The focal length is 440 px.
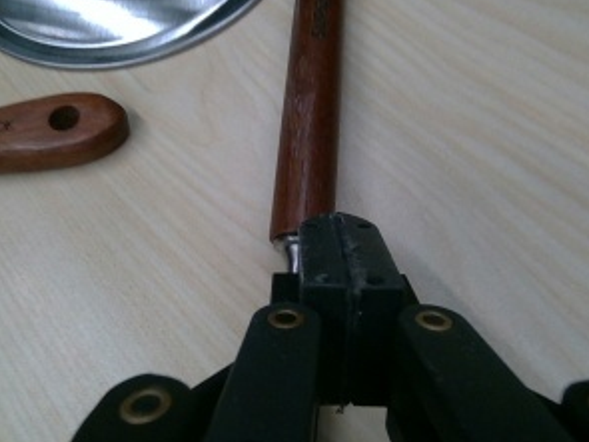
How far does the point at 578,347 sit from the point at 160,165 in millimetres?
134

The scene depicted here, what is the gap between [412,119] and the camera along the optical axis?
5.71 inches

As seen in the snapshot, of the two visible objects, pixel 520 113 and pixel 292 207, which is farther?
pixel 520 113

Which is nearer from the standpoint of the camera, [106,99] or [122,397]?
[122,397]

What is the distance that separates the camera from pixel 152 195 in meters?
0.14

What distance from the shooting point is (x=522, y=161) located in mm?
137

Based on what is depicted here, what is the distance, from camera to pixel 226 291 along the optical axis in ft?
0.42

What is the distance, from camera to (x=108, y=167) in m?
0.14

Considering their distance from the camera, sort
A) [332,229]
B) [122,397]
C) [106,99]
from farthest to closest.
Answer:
[106,99] > [332,229] > [122,397]

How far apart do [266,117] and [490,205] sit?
7.7 centimetres

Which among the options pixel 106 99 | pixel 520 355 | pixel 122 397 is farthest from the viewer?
pixel 106 99

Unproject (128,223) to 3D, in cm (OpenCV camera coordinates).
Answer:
(-5.3, 0.1, 13.7)

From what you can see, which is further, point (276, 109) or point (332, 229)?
point (276, 109)

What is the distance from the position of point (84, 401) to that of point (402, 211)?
106 mm

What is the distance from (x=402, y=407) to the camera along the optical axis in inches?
2.74

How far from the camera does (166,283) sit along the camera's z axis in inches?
5.09

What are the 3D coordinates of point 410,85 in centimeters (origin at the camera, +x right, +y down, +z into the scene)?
(4.0, -4.7, 15.0)

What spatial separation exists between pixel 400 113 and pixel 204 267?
0.08m

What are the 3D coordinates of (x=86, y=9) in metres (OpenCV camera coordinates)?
(-0.082, -0.083, 0.168)

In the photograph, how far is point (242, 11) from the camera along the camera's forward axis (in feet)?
0.55

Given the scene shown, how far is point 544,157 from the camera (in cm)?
13.7

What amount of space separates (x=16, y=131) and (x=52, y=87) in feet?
0.10

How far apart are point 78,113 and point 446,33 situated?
0.13m
